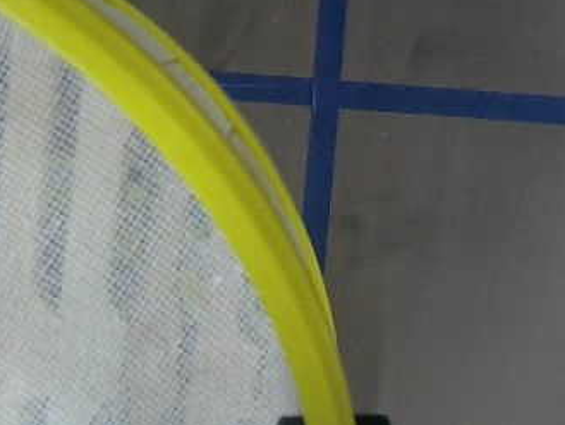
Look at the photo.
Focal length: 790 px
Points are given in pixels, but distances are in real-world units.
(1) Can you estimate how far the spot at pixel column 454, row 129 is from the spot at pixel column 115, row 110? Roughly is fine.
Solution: ~165 millimeters
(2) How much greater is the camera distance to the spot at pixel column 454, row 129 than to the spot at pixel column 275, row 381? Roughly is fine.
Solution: ~124 millimeters
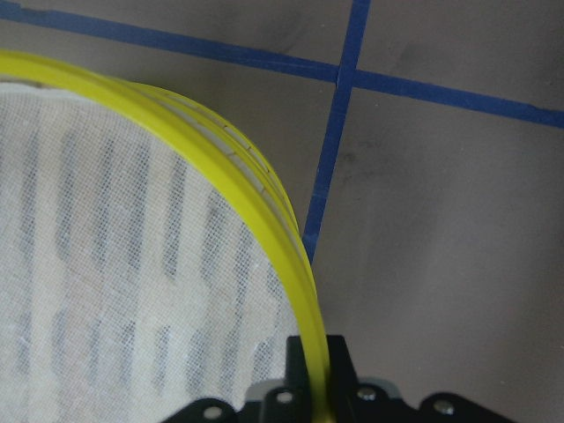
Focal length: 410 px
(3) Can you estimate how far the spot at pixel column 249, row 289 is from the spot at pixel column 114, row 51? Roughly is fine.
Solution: ~166 millimeters
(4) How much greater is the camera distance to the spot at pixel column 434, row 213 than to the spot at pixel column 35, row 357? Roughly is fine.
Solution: ~89 millimeters
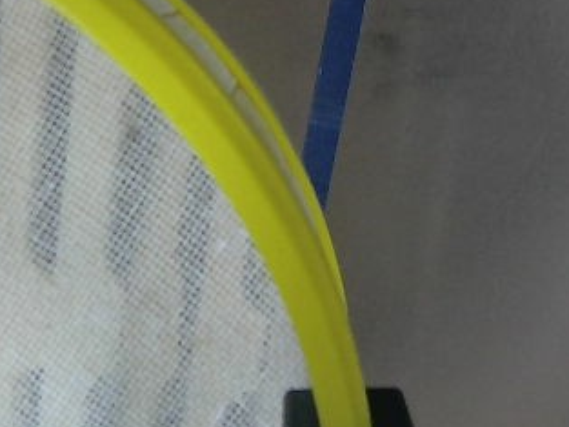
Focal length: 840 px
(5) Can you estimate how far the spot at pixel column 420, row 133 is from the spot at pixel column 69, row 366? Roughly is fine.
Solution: ~129 millimeters
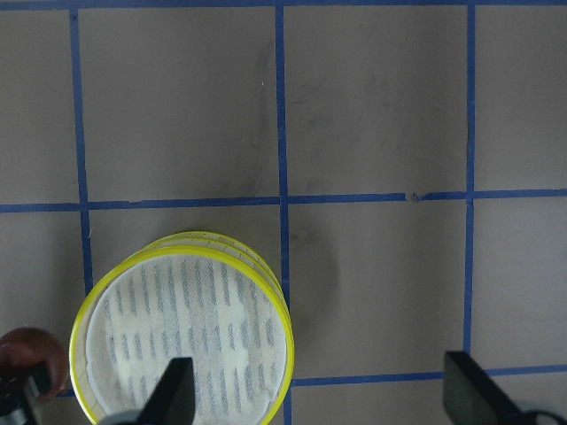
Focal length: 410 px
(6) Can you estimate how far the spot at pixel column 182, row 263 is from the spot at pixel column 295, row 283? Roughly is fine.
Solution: ~158 millimeters
